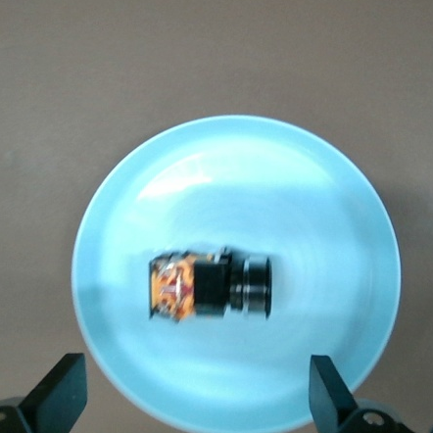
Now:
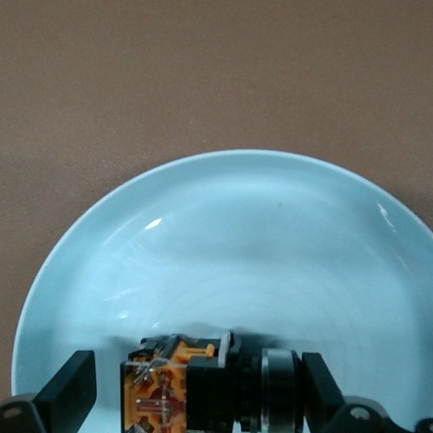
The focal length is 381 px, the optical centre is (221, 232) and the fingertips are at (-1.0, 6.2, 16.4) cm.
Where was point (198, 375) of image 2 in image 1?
[200, 269]
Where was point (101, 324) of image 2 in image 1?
[134, 237]
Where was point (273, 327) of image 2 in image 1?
[255, 244]
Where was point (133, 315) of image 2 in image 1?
[157, 233]
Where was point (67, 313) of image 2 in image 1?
[110, 230]
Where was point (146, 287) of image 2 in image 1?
[166, 214]
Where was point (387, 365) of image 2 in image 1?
[335, 269]
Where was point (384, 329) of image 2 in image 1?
[333, 244]
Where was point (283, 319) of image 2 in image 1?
[262, 238]
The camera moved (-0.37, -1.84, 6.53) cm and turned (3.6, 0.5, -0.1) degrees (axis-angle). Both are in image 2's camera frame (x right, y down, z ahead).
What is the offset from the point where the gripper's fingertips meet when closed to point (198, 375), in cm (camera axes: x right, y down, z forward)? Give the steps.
In image 1: (200, 269)
Lens distortion: small
Without the rotation = (200, 269) rotated by (-3.6, -0.5, 0.1) degrees = (196, 293)
Disparity in y = 293 - 375 = -82 px
Pixels from centre = 293 - 232 = 61 px
Depth = (focal length * move down - pixels from centre * move ahead) / disparity = (381 * (-1.84) - 61 * 6.53) / (-82) = (-701.04 - 398.33) / (-82) = -1099.37 / (-82) = 13.4 cm
Right of the camera = (x - centre x) * depth / focal length = (198 - 221) * 13.4 / 381 = -0.8 cm
Down from the camera = (y - centre y) * depth / focal length = (375 - 232) * 13.4 / 381 = 5.0 cm
From the fingertips = (right, down, depth) - fingertips = (-0.8, 5.0, 13.4) - (-1.0, 6.2, 16.4) = (0.2, -1.2, -3.0) cm
Between the fingers? maybe
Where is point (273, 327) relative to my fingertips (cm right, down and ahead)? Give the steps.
In image 1: (255, 244)
Lens distortion: small
Without the rotation = (255, 244) rotated by (-3.6, -0.5, 0.1) degrees = (252, 268)
Disparity in y = 268 - 327 = -59 px
Pixels from centre = 268 - 232 = 36 px
Depth = (focal length * move down - pixels from centre * move ahead) / disparity = (381 * (-1.84) - 36 * 6.53) / (-59) = (-701.04 - 235.08) / (-59) = -936.12 / (-59) = 15.9 cm
Right of the camera = (x - centre x) * depth / focal length = (273 - 221) * 15.9 / 381 = 2.2 cm
Down from the camera = (y - centre y) * depth / focal length = (327 - 232) * 15.9 / 381 = 4.0 cm
From the fingertips = (right, down, depth) - fingertips = (2.2, 4.0, 15.9) - (-1.0, 6.2, 16.4) = (3.2, -2.2, -0.5) cm
Between the fingers? no
